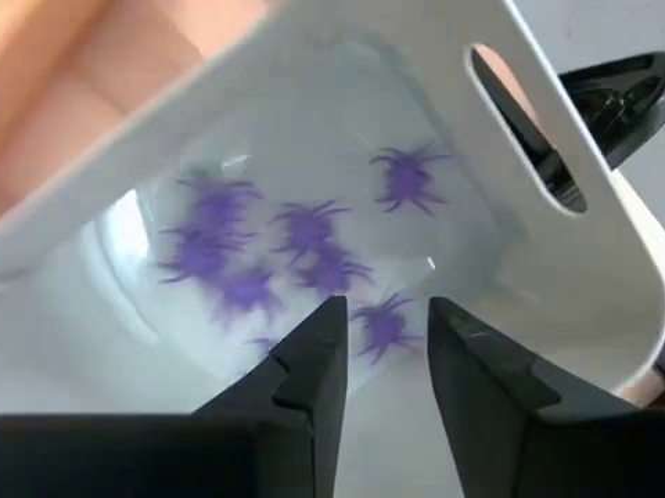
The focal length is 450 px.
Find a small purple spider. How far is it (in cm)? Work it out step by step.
Pixel: (309, 220)
Edges: (283, 207), (326, 242)
Size in pixels = sqrt((326 - 283)^2 + (242 - 207)^2) = 55 px
Actual size ≈ 2.2 cm
Distance from the camera = focal length * actual size / size in pixels = 450 * 2.2 / 55 = 18.0 cm
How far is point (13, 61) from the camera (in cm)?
12.8
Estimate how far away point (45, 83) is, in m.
0.16
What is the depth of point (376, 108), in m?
0.17
